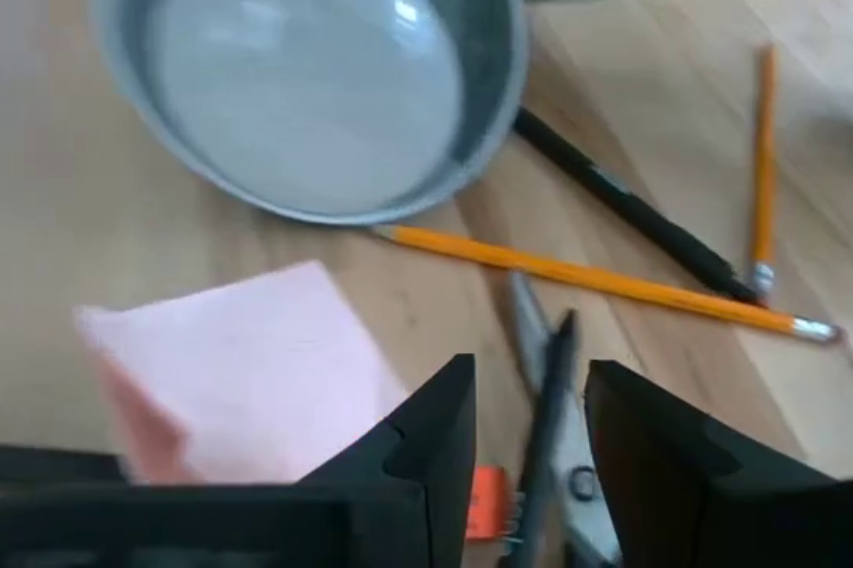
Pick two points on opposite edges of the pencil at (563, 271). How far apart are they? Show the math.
Actual span ≈ 18.4 cm
Edges: (375, 227), (839, 336)
Span in the image = √((839 - 375)² + (336 - 227)²) = 477 px
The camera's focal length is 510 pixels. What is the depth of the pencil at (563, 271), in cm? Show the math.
Distance from the camera = focal length × actual span / span in the image = 510 × 18.4 / 477 = 19.7 cm
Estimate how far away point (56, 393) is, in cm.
16.1
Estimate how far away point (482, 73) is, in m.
0.18
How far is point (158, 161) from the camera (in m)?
0.21
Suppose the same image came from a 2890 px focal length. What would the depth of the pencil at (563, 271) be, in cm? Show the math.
Distance from the camera = focal length × actual span / span in the image = 2890 × 18.4 / 477 = 111.5 cm
